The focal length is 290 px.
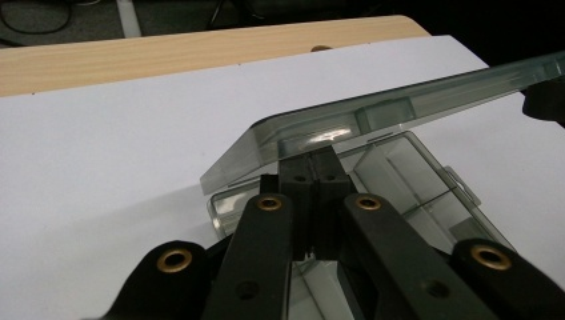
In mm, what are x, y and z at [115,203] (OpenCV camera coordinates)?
(-127, 33, 218)

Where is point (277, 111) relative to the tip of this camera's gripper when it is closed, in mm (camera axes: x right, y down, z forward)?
(-15, -54, 197)

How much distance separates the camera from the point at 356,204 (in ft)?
0.235

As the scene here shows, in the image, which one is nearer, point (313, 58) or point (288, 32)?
point (313, 58)

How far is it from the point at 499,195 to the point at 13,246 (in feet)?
1.391

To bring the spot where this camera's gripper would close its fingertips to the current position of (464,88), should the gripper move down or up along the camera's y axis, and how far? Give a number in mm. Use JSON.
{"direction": "up", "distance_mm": 31}

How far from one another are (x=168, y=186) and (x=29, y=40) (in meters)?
1.345

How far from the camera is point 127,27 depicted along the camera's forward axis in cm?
125.3

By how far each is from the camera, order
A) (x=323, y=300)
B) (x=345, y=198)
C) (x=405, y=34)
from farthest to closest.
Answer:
(x=405, y=34) > (x=323, y=300) > (x=345, y=198)

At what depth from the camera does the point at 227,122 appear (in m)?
0.286

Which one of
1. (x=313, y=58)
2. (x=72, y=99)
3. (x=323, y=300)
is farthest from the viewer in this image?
(x=313, y=58)

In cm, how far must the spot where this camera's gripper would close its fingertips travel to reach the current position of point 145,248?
15.4

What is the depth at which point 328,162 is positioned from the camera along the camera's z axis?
88mm

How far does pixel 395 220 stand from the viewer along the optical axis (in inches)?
2.62

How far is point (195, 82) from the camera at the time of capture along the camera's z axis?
1.011 feet

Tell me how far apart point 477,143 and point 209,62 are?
1.124 ft

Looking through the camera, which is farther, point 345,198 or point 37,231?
point 37,231

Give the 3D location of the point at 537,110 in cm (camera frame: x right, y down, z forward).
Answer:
(14.4, -2.8, 16.2)

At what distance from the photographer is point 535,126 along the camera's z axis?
39.3cm

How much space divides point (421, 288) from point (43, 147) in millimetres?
286

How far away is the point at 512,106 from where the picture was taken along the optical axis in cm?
40.9

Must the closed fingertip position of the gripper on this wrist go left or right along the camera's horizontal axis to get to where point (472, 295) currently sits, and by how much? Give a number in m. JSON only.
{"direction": "right", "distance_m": 0.020}

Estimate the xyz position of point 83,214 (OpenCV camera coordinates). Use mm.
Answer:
(-145, 39, 209)

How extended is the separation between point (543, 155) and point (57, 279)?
507 millimetres

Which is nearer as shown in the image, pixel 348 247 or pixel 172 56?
pixel 348 247

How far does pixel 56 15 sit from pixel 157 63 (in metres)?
1.314

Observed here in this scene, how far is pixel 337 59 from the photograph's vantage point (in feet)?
1.255
